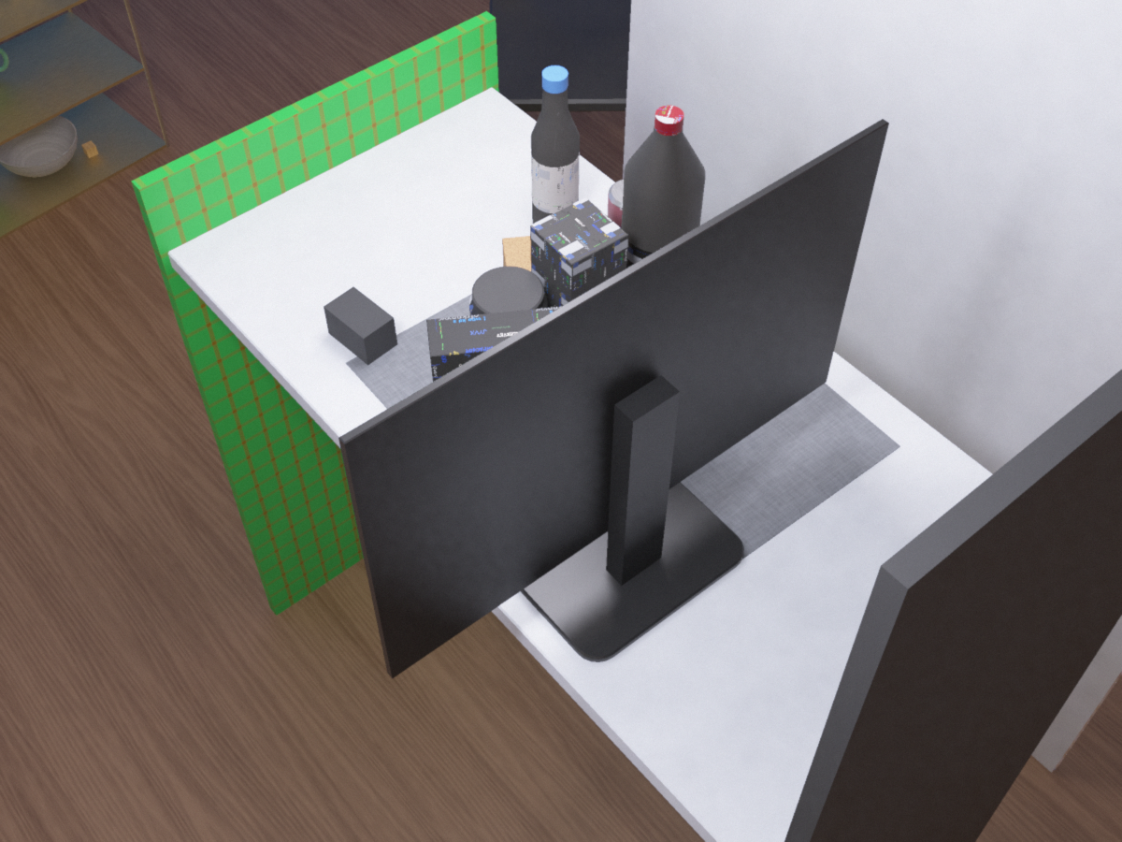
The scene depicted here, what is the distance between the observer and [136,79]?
3356 mm

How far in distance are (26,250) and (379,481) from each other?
2.265 metres

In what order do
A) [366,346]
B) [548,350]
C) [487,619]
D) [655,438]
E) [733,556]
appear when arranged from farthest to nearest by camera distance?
[487,619] > [366,346] > [733,556] > [655,438] > [548,350]

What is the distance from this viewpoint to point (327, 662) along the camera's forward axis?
2.326 metres

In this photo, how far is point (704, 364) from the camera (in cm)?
123.9

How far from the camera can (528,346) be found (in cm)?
102.8

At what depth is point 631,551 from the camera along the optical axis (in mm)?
1332

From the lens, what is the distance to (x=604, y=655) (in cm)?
132.1

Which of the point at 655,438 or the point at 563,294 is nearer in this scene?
the point at 655,438

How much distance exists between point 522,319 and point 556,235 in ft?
0.383

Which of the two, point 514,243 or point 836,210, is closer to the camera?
point 836,210

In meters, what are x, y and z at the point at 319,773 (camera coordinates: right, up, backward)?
(-0.399, -0.582, -2.198)

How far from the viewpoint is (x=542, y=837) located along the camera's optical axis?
2.130 meters

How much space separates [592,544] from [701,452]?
15.4 cm

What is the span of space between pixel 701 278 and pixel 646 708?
43.5 cm

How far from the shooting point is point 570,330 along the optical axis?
1053 millimetres

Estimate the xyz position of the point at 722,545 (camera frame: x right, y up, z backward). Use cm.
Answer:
(17.0, -13.2, -140.2)
